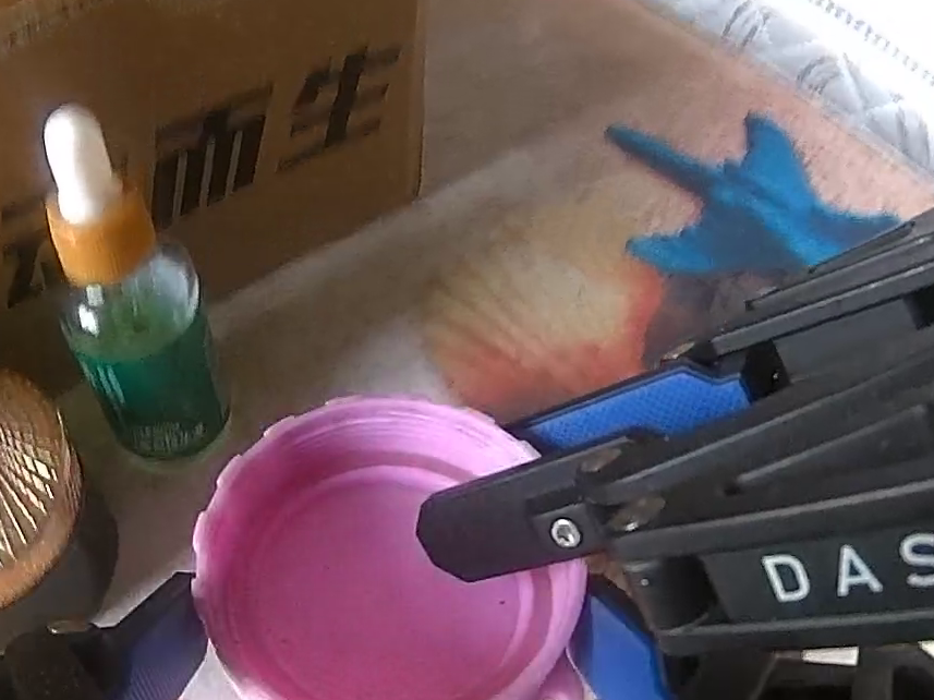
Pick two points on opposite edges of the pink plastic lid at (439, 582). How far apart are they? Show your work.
Real size ≈ 6.8 cm
Edges: (193, 582), (585, 582)
Size in the image = 585 - 193 = 392 px
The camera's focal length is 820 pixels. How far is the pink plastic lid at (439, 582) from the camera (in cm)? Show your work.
Distance = focal length · real size / size in the image = 820 · 6.8 / 392 = 14.2 cm
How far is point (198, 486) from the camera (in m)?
0.21
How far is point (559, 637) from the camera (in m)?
0.13
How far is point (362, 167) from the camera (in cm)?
23.8
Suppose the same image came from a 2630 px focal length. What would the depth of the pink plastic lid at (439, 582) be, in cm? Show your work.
Distance = focal length · real size / size in the image = 2630 · 6.8 / 392 = 45.6 cm
